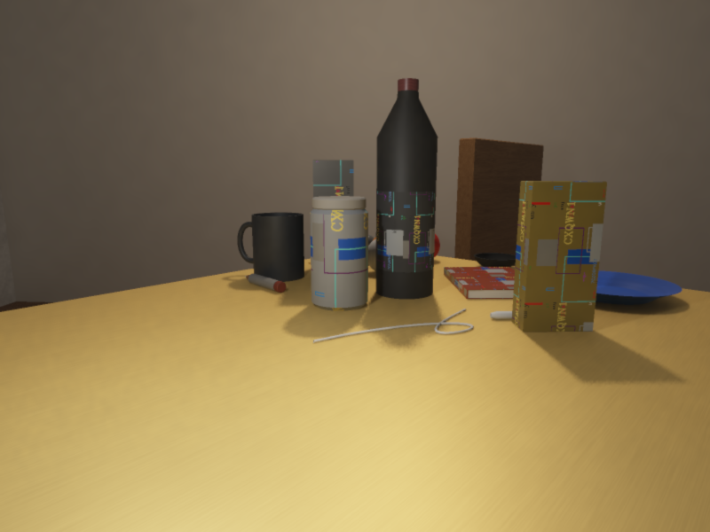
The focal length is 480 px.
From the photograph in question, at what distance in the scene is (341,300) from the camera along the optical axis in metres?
0.637

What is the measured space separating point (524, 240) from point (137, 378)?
427 millimetres

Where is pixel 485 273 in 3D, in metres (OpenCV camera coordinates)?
(0.221, 0.013, 0.816)

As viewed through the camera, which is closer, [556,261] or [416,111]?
[556,261]

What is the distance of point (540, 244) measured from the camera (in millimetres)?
540

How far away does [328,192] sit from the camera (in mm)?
760

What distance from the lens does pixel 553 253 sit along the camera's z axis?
54.2 centimetres

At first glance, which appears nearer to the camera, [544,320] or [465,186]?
[544,320]

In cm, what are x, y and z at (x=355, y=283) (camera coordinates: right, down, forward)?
(0.1, 2.3, 63.9)

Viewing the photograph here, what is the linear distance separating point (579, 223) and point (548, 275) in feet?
0.217

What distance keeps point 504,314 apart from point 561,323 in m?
0.069

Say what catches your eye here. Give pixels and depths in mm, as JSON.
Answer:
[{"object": "mug", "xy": [276, 245], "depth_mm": 804}, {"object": "marker", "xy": [266, 283], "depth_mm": 757}, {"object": "box", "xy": [557, 254], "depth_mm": 543}, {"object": "bottle", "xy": [406, 198], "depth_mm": 678}]

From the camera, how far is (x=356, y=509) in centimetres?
26.5

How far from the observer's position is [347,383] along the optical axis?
42.3 cm

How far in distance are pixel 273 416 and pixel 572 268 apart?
1.225ft

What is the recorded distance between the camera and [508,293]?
70.9 cm

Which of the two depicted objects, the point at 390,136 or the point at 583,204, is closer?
the point at 583,204

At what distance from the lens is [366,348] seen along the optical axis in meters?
0.509
